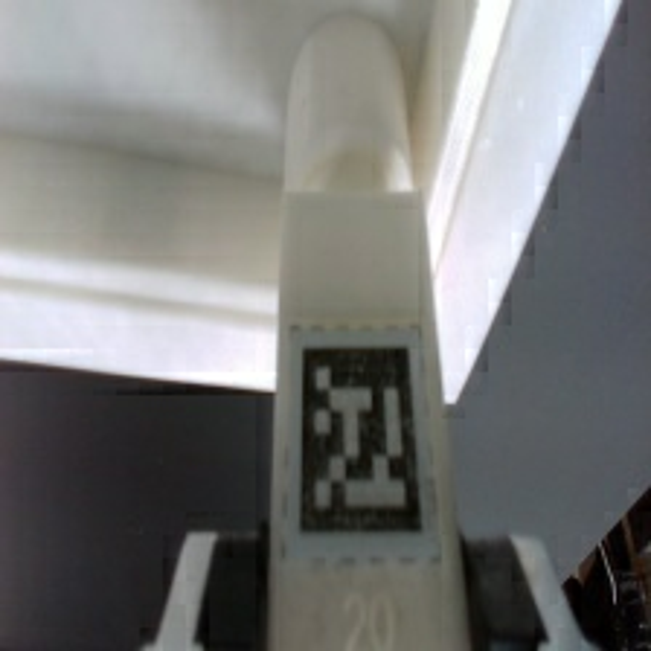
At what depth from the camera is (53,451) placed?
0.730ft

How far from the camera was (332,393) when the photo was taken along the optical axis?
75 mm

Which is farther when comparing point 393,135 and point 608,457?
point 608,457

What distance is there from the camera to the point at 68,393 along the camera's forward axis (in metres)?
0.201

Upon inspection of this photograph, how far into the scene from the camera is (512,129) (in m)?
0.102

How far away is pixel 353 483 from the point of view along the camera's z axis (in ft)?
0.233

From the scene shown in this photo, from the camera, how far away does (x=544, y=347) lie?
0.189m

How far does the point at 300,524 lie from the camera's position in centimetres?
6.9

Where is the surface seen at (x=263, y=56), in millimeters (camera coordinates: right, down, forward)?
(-18, -40, 124)

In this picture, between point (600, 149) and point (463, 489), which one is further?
point (463, 489)

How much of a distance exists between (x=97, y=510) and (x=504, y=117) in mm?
239

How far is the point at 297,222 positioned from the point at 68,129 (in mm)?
88

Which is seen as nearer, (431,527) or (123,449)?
(431,527)

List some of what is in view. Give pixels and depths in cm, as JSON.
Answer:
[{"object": "leg", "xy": [356, 292], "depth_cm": 8.0}]

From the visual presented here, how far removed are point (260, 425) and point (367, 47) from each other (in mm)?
127

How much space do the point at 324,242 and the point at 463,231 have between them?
0.161ft

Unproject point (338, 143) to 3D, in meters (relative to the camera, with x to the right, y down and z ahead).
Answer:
(0.002, -0.023, 0.104)

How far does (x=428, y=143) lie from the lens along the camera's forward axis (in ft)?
0.382
